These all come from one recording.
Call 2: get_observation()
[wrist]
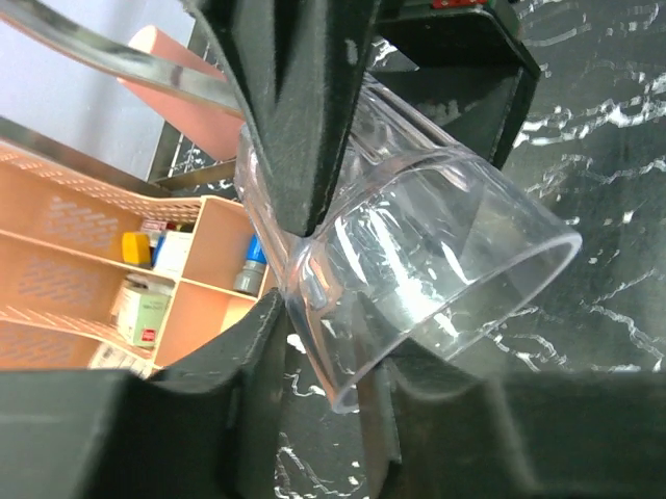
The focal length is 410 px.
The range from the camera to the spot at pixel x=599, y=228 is 26 centimetres.
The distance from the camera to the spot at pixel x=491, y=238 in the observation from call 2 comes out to 9 centimetres.
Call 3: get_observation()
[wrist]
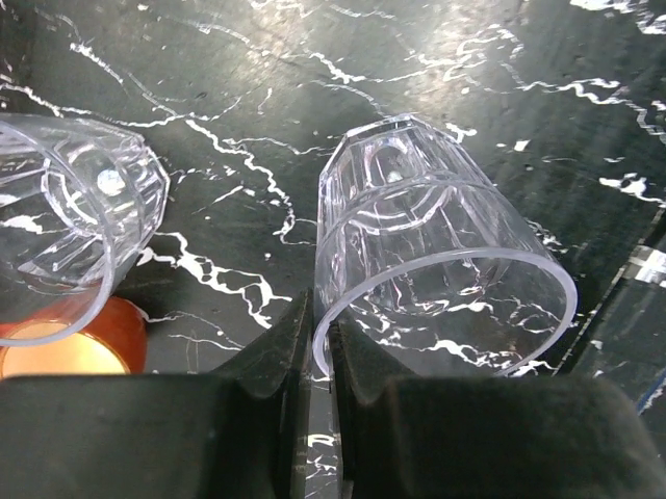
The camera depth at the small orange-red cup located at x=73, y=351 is 19 centimetres.
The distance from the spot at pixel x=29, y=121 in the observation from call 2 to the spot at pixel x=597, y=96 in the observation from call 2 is 64 centimetres.
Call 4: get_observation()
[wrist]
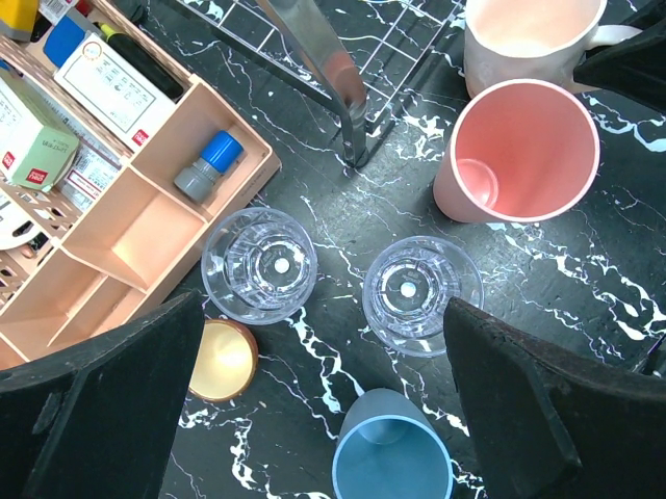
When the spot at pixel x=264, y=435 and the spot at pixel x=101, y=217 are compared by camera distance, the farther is the spot at pixel x=264, y=435.
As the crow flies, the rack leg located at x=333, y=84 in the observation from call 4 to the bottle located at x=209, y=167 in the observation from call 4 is 18 centimetres.
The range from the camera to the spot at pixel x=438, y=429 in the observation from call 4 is 36 centimetres.
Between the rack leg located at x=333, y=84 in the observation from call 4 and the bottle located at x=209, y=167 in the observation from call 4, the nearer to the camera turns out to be the rack leg.
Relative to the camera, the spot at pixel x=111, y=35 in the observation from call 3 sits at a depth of 19 centimetres.
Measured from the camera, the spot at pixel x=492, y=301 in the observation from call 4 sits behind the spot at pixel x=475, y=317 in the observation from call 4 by 25 centimetres.
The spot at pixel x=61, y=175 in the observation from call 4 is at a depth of 35 centimetres.
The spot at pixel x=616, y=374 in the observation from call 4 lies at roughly 8 centimetres from the camera.
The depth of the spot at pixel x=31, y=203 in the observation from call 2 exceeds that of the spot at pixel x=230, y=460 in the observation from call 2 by 43 centimetres.
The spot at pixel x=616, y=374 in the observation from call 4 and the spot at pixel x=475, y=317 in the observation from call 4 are 4 centimetres apart.
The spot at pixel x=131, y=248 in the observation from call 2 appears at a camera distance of 56 centimetres.
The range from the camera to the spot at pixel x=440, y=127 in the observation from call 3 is 21 centimetres.
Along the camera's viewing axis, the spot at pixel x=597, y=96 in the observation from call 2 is 29 centimetres out.
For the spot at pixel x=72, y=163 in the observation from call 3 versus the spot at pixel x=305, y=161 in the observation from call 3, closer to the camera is the spot at pixel x=72, y=163 in the observation from call 3.
